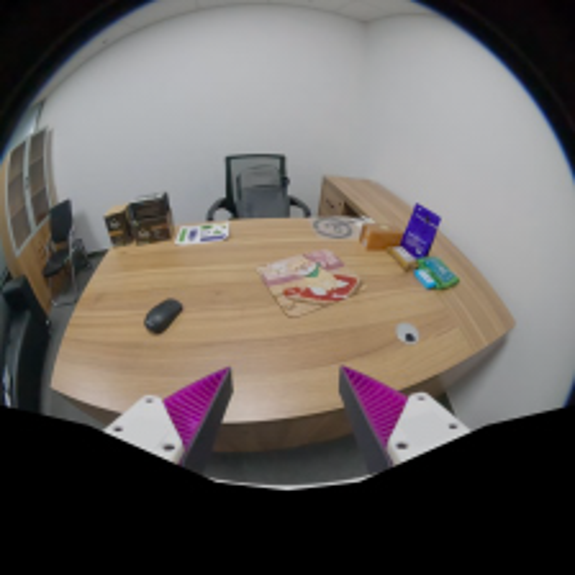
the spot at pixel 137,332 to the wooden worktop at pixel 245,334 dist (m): 0.266
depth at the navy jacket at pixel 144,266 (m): navy jacket not visible
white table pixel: white table not visible
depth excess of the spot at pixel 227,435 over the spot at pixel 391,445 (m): 0.369
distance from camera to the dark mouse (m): 0.447
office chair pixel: 257,186
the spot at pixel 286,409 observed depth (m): 0.358
